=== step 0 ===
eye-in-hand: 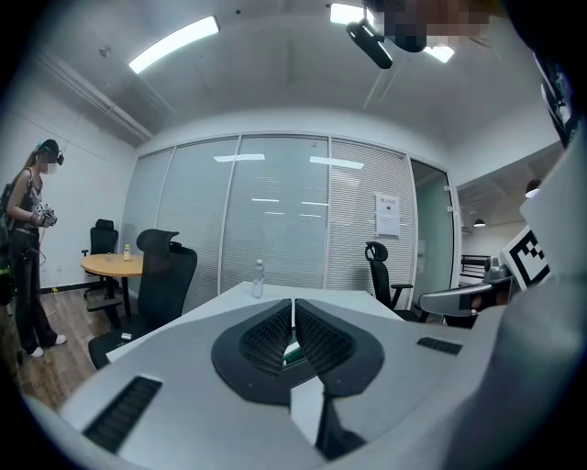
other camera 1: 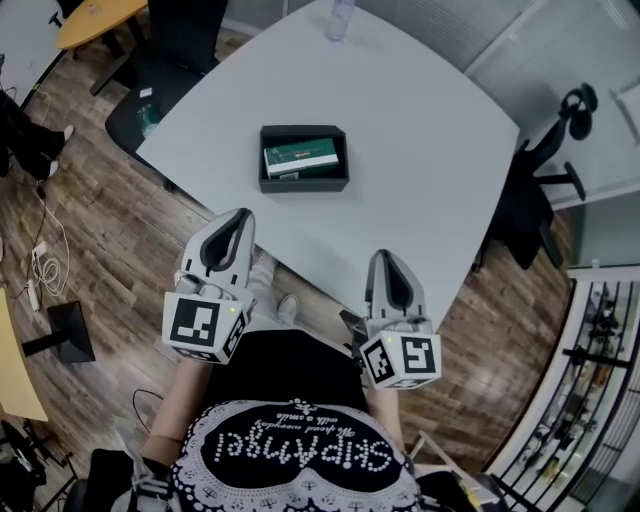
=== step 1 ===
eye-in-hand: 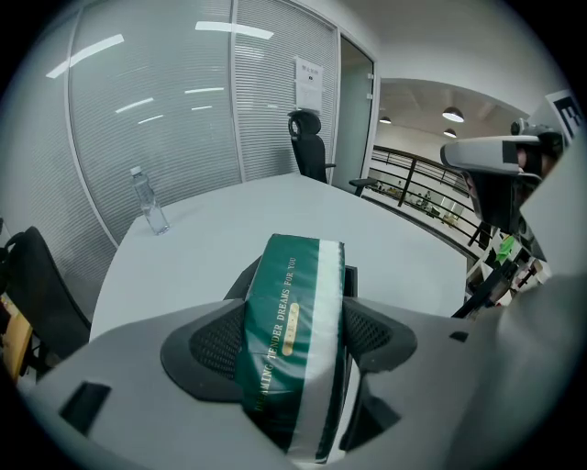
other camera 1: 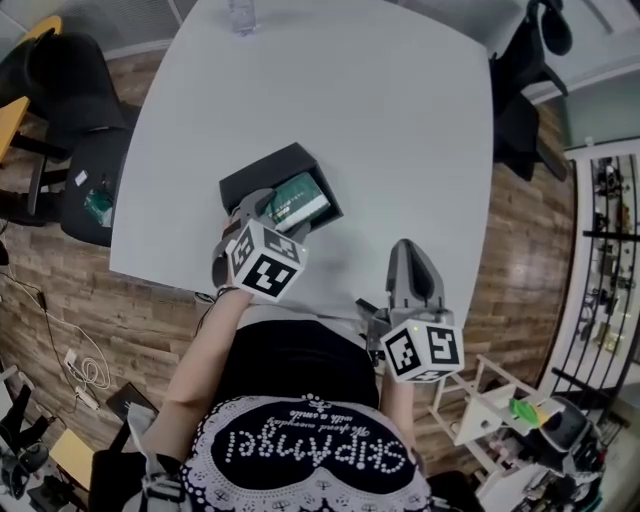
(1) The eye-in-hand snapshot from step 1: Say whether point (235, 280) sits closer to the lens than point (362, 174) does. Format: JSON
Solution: {"value": true}
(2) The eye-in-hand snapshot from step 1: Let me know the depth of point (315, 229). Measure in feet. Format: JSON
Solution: {"value_ft": 1.3}
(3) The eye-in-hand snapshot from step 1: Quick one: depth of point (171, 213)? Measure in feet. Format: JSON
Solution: {"value_ft": 1.6}
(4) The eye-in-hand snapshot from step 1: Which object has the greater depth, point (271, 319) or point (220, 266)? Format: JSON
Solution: {"value": "point (220, 266)"}
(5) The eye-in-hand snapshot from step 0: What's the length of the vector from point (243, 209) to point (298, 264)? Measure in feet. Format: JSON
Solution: {"value_ft": 2.6}
